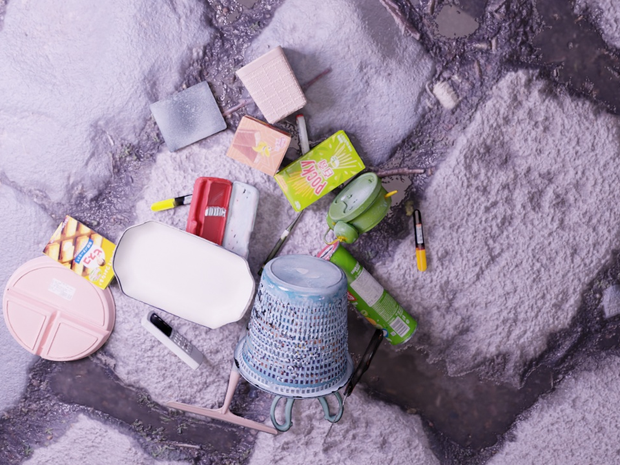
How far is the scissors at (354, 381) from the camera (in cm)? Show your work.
Edge pixels: (380, 329), (328, 421)
Physical span across the line of sight ≈ 20.2 cm
Span in pixels = √((380 − 328)² + (421 − 329)²) = 106 px
Focal length ≈ 590 px
Distance = focal length × physical span / span in pixels = 590 × 20.2 / 106 = 112.4 cm
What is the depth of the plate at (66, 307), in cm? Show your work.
Edge pixels: (5, 286), (107, 340)
Physical span across the line of sight ≈ 23.3 cm
Span in pixels = √((107 − 5)² + (340 − 286)²) = 115 px
Distance = focal length × physical span / span in pixels = 590 × 23.3 / 115 = 119.5 cm
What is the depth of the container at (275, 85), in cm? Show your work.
Edge pixels: (257, 57), (290, 114)
Physical span across the line of sight ≈ 11.8 cm
Span in pixels = √((290 − 257)² + (114 − 57)²) = 66 px
Distance = focal length × physical span / span in pixels = 590 × 11.8 / 66 = 105.5 cm
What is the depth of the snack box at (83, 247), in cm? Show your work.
Edge pixels: (50, 237), (114, 275)
Physical span across the line of sight ≈ 14.5 cm
Span in pixels = √((114 − 50)² + (275 − 237)²) = 74 px
Distance = focal length × physical span / span in pixels = 590 × 14.5 / 74 = 115.6 cm
